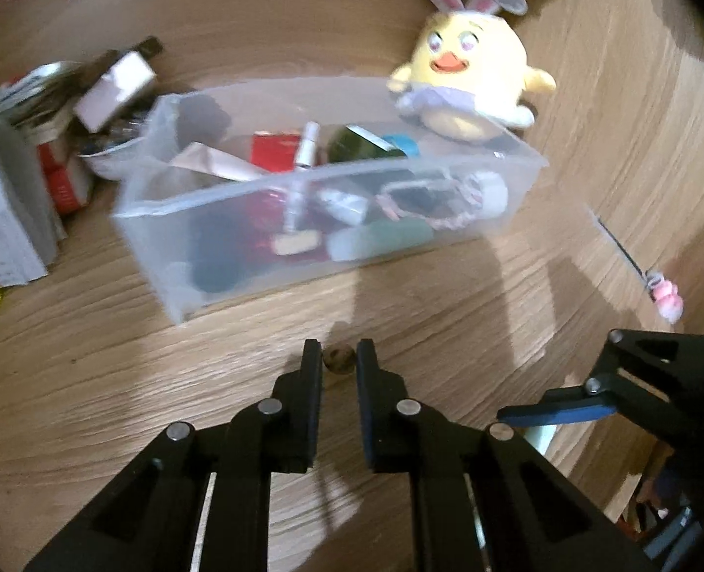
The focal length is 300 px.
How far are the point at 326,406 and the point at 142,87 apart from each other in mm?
275

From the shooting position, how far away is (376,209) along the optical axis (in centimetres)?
14.7

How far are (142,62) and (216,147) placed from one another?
0.357 feet

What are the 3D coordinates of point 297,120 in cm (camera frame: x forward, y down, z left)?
(23.6, -14.7, 4.7)

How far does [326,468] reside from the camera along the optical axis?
0.371 ft

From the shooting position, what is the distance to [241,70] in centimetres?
25.3

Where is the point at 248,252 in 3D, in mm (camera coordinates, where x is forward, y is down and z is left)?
(132, -15, 48)

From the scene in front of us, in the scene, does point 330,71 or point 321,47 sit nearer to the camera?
point 321,47

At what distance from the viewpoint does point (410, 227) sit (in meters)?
0.172

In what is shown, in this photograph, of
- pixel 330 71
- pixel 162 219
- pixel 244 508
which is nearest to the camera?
pixel 244 508

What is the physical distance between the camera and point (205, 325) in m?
0.148

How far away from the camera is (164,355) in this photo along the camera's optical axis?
0.133m

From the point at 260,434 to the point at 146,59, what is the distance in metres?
0.335

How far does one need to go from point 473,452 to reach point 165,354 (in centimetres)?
14.5

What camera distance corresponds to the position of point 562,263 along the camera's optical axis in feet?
0.710

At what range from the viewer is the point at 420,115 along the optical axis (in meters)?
0.280

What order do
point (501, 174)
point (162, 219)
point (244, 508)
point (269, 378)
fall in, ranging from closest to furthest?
point (244, 508) < point (162, 219) < point (269, 378) < point (501, 174)

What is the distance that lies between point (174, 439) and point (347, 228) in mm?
120

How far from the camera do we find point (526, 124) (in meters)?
0.258

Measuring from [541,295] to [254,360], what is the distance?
0.639ft

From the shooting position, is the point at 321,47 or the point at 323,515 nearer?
the point at 323,515

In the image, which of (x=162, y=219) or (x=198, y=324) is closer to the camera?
(x=162, y=219)

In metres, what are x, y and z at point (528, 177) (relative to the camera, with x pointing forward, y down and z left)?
(0.179, -0.075, -0.127)
